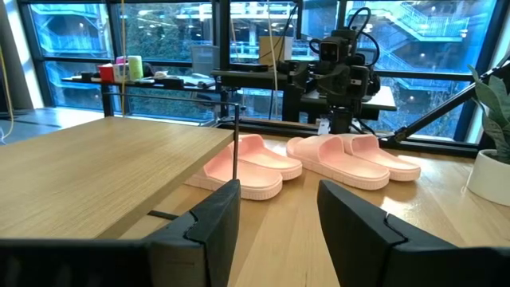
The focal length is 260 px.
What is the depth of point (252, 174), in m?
0.475
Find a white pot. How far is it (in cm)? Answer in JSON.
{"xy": [489, 178], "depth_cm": 46.5}
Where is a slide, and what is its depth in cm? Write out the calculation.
Position in the image: (317, 151)
Opposite edges: (290, 139), (388, 179)
Apparent span = sqrt((388 - 290)**2 + (179 - 139)**2) = 106 px
Actual span ~ 24.0 cm
Depth = focal length * actual span / apparent span = 260 * 24.0 / 106 = 58.9 cm
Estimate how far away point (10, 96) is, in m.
3.519
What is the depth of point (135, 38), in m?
3.433
